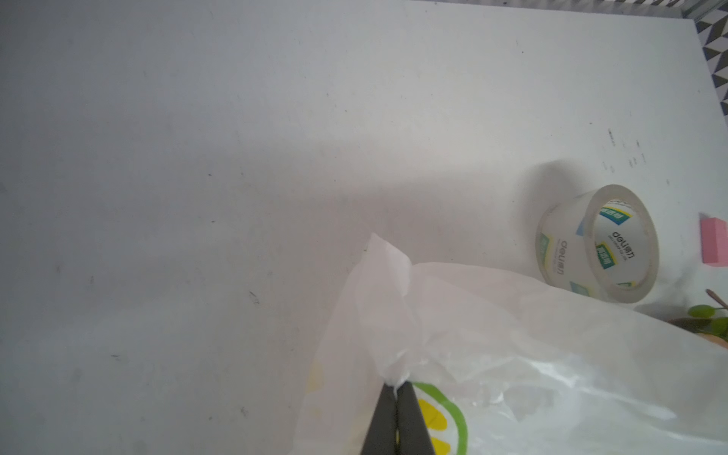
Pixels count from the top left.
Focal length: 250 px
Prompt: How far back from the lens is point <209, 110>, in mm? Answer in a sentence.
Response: From the lens, point <209, 110> is about 183 mm away.

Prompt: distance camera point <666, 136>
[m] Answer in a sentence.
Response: Looking through the camera, point <666, 136> is about 0.395 m away.

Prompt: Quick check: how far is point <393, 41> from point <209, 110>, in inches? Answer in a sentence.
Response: The actual distance between point <393, 41> and point <209, 110> is close to 6.9 in.

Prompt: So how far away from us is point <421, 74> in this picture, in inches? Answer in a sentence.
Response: The distance between the lens and point <421, 74> is 10.0 in.

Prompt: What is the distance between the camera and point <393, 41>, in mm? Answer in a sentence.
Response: Point <393, 41> sits 247 mm from the camera.

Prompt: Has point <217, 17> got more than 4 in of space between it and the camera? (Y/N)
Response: Y

